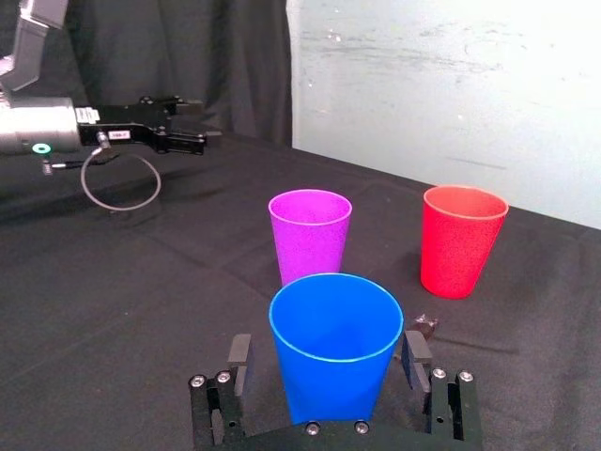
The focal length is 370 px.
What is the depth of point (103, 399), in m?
0.225
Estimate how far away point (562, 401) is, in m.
0.228
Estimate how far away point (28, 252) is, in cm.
37.3
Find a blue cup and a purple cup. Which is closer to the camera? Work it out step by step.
Blue cup: pixel (334, 348), depth ≈ 22.7 cm
Purple cup: pixel (310, 235), depth ≈ 26.2 cm
Depths: 22.7 < 26.2
Closer: blue cup
